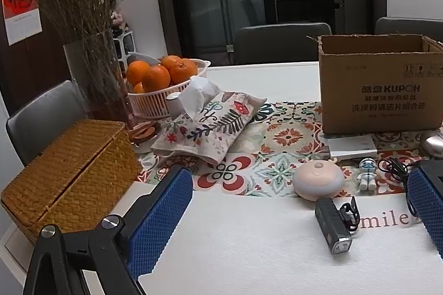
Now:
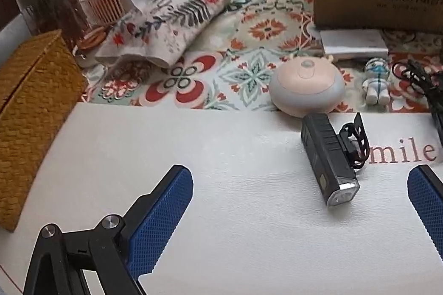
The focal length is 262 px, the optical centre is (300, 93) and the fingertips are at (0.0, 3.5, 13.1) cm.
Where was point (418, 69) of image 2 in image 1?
[396, 164]
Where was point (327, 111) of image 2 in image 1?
[332, 196]
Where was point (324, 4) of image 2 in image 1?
[330, 118]
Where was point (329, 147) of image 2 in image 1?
[332, 217]
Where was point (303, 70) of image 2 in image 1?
[315, 170]
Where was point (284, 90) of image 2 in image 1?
[302, 183]
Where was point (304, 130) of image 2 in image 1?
[316, 209]
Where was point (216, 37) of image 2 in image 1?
[249, 142]
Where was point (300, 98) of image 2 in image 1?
[313, 188]
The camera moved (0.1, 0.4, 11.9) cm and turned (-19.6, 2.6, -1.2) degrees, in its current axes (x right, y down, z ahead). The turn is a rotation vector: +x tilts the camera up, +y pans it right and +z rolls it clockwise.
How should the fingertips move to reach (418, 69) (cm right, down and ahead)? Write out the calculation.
In image 1: (396, 164)
Lens distortion: significant, but it mostly cancels in the depth
Without the rotation = (396, 164) rotated by (19.6, -2.6, 1.2) degrees = (379, 74)
Parallax in x = 379 - 418 = -39 px
Pixels from centre = 379 - 300 = 79 px
Depth = (focal length * move right - pixels from centre * move ahead) / parallax = (262 * 0.1 - 79 * 11.9) / (-39) = (26.2 - 940.1) / (-39) = -913.9 / (-39) = 23.4 cm
Right of the camera ≈ 11.4 cm
Down from the camera ≈ -2.3 cm
From the fingertips = (right, down, depth) - fingertips = (11.4, -2.3, 23.4) - (0.0, 3.5, 13.1) = (11.4, -5.8, 10.3) cm
Between the fingers? no
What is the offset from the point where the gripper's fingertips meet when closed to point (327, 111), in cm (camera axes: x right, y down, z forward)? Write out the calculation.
In image 1: (332, 196)
Lens distortion: too large to triangulate
Depth by eye ≈ 22.7 cm
Right of the camera = (x - centre x) * depth / focal length = (327 - 300) * 22.7 / 262 = 2.3 cm
Down from the camera = (y - centre y) * depth / focal length = (111 - 93) * 22.7 / 262 = 1.6 cm
From the fingertips = (right, down, depth) - fingertips = (2.3, 1.6, 22.7) - (0.0, 3.5, 13.1) = (2.3, -1.9, 9.6) cm
Between the fingers? no
